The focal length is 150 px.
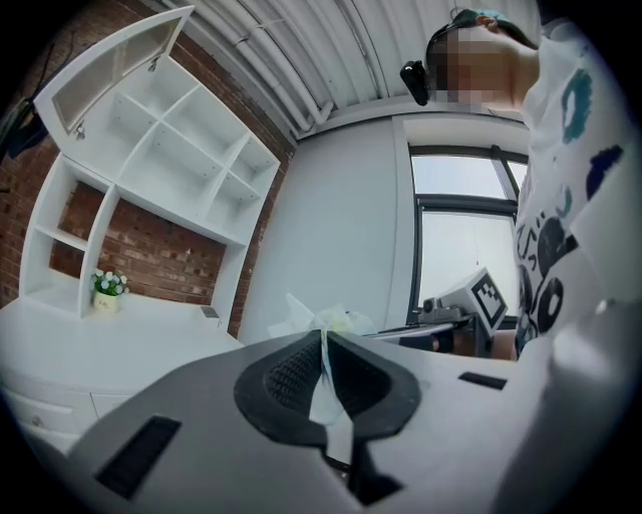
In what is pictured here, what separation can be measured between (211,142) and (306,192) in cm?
79.2

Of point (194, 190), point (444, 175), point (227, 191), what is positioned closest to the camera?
point (194, 190)

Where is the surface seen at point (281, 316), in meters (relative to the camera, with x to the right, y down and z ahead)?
(-0.266, 0.396, 0.952)

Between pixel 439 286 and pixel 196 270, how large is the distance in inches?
62.66

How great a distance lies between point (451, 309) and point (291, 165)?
1.744 m

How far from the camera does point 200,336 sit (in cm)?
56.3

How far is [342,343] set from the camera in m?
0.087

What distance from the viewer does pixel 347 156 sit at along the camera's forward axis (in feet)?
3.732

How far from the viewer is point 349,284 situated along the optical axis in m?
0.821

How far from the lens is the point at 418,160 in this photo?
1150mm

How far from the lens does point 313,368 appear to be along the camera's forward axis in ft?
0.306

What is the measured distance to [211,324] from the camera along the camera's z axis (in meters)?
0.709

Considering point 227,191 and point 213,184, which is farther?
point 227,191

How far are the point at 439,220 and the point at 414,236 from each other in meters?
0.264

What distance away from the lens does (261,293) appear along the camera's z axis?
108.9 cm

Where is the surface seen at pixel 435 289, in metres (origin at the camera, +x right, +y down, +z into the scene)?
(0.756, 0.214, 0.852)

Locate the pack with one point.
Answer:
(324, 319)

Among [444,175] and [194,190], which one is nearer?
[194,190]
